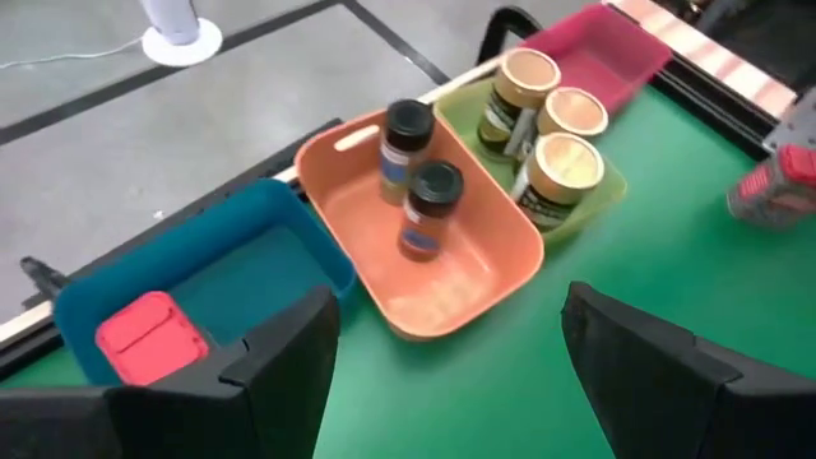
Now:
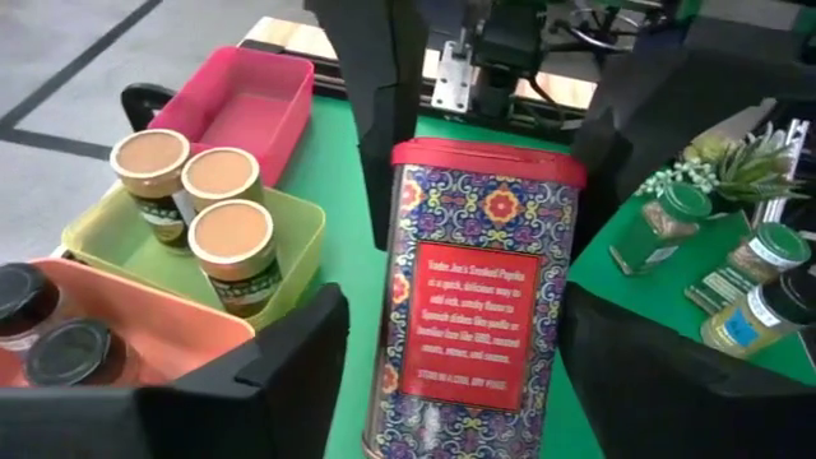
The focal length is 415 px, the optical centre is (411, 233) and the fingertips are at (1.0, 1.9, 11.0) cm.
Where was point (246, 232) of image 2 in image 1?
[581, 168]
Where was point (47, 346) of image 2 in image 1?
[428, 170]
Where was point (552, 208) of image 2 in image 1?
out of view
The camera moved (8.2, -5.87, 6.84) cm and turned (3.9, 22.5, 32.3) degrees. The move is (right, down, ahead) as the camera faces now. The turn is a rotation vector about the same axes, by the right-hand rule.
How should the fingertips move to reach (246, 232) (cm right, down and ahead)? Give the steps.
In image 1: (581, 168)
Lens distortion: small
Corrected for the turn = (581, 168) rotated by (-3.9, -22.5, -32.3) degrees = (368, 167)
Disparity in x = 368 − 246 = 122 px
Pixels from centre = 368 − 411 = -43 px
Depth = (focal length × move right − pixels from centre × move ahead) ÷ disparity = (415 × 8.2 − (-43) × 6.84) ÷ 122 = (3403 − (-294.12)) ÷ 122 = 3697.12 ÷ 122 = 30.3 cm
Right of the camera = (x − centre x) × depth ÷ focal length = (246 − 411) × 30.3 ÷ 415 = -12.0 cm
Down from the camera = (y − centre y) × depth ÷ focal length = (232 − 233) × 30.3 ÷ 415 = -0.1 cm
Offset = (right, down, depth) − fingertips = (-12.0, -0.1, 30.3) − (1.0, 1.9, 11.0) = (-13.0, -2.0, 19.3) cm
Between the fingers? no
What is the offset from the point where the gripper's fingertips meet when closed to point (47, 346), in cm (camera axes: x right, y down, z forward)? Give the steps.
In image 1: (428, 170)
Lens distortion: small
Corrected for the turn = (428, 170) rotated by (-3.9, -22.5, -32.3) degrees = (236, 242)
Disparity in x = 236 − 47 = 189 px
Pixels from centre = 236 − 411 = -175 px
Depth = (focal length × move right − pixels from centre × move ahead) ÷ disparity = (415 × 8.2 − (-175) × 6.84) ÷ 189 = (3403 − (-1197)) ÷ 189 = 4600 ÷ 189 = 24.3 cm
Right of the camera ≈ -21.6 cm
Down from the camera ≈ 6.7 cm
Offset = (right, down, depth) − fingertips = (-21.6, 6.7, 24.3) − (1.0, 1.9, 11.0) = (-22.6, 4.8, 13.3) cm
Between the fingers? no
